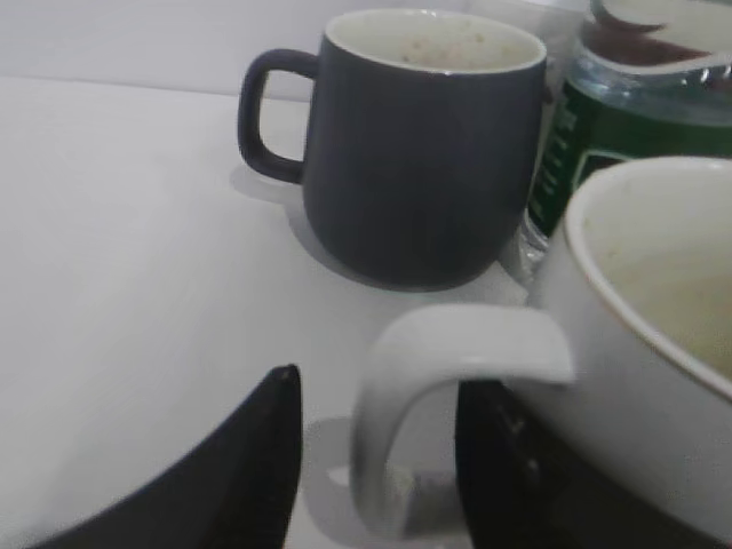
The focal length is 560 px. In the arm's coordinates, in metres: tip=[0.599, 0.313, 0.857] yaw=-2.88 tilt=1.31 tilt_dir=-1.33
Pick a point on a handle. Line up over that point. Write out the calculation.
Handle: pixel (270, 165)
Where the gripper would land: (365, 509)
Gap right in the picture ~ -0.045 m
Gap up in the picture ~ 0.141 m
Picture right, in the arm's axes = (cos(yaw), sin(yaw)) = (cos(-2.88), sin(-2.88)) = (-0.966, -0.259)
Picture up, in the arm's axes = (-sin(yaw), cos(yaw)) = (0.259, -0.966)
Move = gap right * picture right + gap up * picture up = -0.045 * (-0.966, -0.259) + 0.141 * (0.259, -0.966) = (0.080, -0.125) m
New position = tip + move = (0.599, 0.313) + (0.080, -0.125) = (0.679, 0.188) m
Length of the move = sqrt(0.080**2 + (-0.125)**2) = 0.148 m
Lined up already (within 0.02 m)? 0.148 >= 0.02, so no
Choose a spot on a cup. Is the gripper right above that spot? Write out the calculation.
Cup: pixel (615, 355)
Where the gripper would land: (365, 509)
Gap right in the picture ~ 0.029 m
Gap up in the picture ~ -0.020 m (measured parallel to the ground, though from here the point appears above the landing spot)
Picture right, in the arm's axes = (cos(yaw), sin(yaw)) = (cos(-2.88), sin(-2.88)) = (-0.966, -0.259)
Picture up, in the arm's axes = (-sin(yaw), cos(yaw)) = (0.259, -0.966)
Move = gap right * picture right + gap up * picture up = 0.029 * (-0.966, -0.259) + (-0.020) * (0.259, -0.966) = (-0.033, 0.012) m
New position = tip + move = (0.599, 0.313) + (-0.033, 0.012) = (0.566, 0.325) m
Length of the move = sqrt((-0.033)**2 + 0.012**2) = 0.035 m
Lined up (within 0.02 m)? 0.035 >= 0.02, so no
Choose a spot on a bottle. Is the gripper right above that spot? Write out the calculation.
Bottle: pixel (646, 92)
Where the gripper would land: (365, 509)
Gap right in the picture ~ 0.073 m
Gap up in the picture ~ 0.085 m
Picture right, in the arm's axes = (cos(yaw), sin(yaw)) = (cos(-2.88), sin(-2.88)) = (-0.966, -0.259)
Picture up, in the arm's axes = (-sin(yaw), cos(yaw)) = (0.259, -0.966)
Move = gap right * picture right + gap up * picture up = 0.073 * (-0.966, -0.259) + 0.085 * (0.259, -0.966) = (-0.049, -0.101) m
New position = tip + move = (0.599, 0.313) + (-0.049, -0.101) = (0.550, 0.212) m
Length of the move = sqrt((-0.049)**2 + (-0.101)**2) = 0.112 m
Lined up (within 0.02 m)? 0.112 >= 0.02, so no
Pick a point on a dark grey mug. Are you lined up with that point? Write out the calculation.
Dark grey mug: pixel (415, 170)
Where the gripper would land: (365, 509)
Gap right in the picture ~ 0.011 m
Gap up in the picture ~ 0.086 m
Picture right, in the arm's axes = (cos(yaw), sin(yaw)) = (cos(-2.88), sin(-2.88)) = (-0.966, -0.259)
Picture up, in the arm's axes = (-sin(yaw), cos(yaw)) = (0.259, -0.966)
Move = gap right * picture right + gap up * picture up = 0.011 * (-0.966, -0.259) + 0.086 * (0.259, -0.966) = (0.012, -0.086) m
New position = tip + move = (0.599, 0.313) + (0.012, -0.086) = (0.611, 0.227) m
Length of the move = sqrt(0.012**2 + (-0.086)**2) = 0.087 m
Lined up (within 0.02 m)? 0.087 >= 0.02, so no
